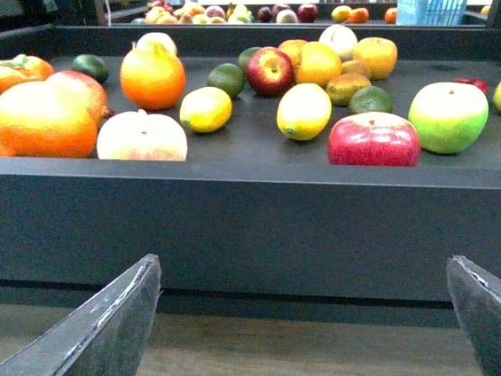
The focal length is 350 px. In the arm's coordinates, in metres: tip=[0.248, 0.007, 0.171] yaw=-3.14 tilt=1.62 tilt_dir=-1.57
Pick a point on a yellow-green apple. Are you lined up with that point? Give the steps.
Yellow-green apple: at (448, 113)
Where the gripper would land if it went straight down: (298, 373)
Gap right in the image ≈ 0.175 m
Gap up in the image ≈ 0.288 m
Image right, in the arm's axes = (cos(yaw), sin(yaw)) = (cos(-3.14), sin(-3.14)) = (-1.000, -0.002)
Image up, in the arm's axes = (-sin(yaw), cos(yaw)) = (0.002, -1.000)
Move = gap right · image right + gap up · image up = 0.175 · (-1.000, -0.002) + 0.288 · (0.002, -1.000) = (-0.174, -0.288) m
Target = tip + move = (0.248, 0.007) + (-0.174, -0.288) = (0.074, -0.281) m
Length of the move = √((-0.174)² + (-0.288)²) = 0.336 m
Lined up (within 0.02 m)? 0.336 ≥ 0.02, so no
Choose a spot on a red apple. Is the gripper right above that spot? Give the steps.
Red apple: at (375, 138)
Where the gripper would land if it went straight down: (298, 373)
Gap right in the image ≈ 0.076 m
Gap up in the image ≈ 0.202 m
Image right, in the arm's axes = (cos(yaw), sin(yaw)) = (cos(-3.14), sin(-3.14)) = (-1.000, -0.002)
Image up, in the arm's axes = (-sin(yaw), cos(yaw)) = (0.002, -1.000)
Move = gap right · image right + gap up · image up = 0.076 · (-1.000, -0.002) + 0.202 · (0.002, -1.000) = (-0.076, -0.202) m
Target = tip + move = (0.248, 0.007) + (-0.076, -0.202) = (0.172, -0.195) m
Length of the move = √((-0.076)² + (-0.202)²) = 0.216 m
Lined up (within 0.02 m)? 0.216 ≥ 0.02, so no
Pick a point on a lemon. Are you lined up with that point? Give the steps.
Lemon: at (206, 109)
Where the gripper would land if it went straight down: (298, 373)
Gap right in the image ≈ -0.095 m
Gap up in the image ≈ 0.367 m
Image right, in the arm's axes = (cos(yaw), sin(yaw)) = (cos(-3.14), sin(-3.14)) = (-1.000, -0.002)
Image up, in the arm's axes = (-sin(yaw), cos(yaw)) = (0.002, -1.000)
Move = gap right · image right + gap up · image up = -0.095 · (-1.000, -0.002) + 0.367 · (0.002, -1.000) = (0.096, -0.367) m
Target = tip + move = (0.248, 0.007) + (0.096, -0.367) = (0.344, -0.360) m
Length of the move = √(0.096² + (-0.367)²) = 0.379 m
Lined up (within 0.02 m)? 0.379 ≥ 0.02, so no
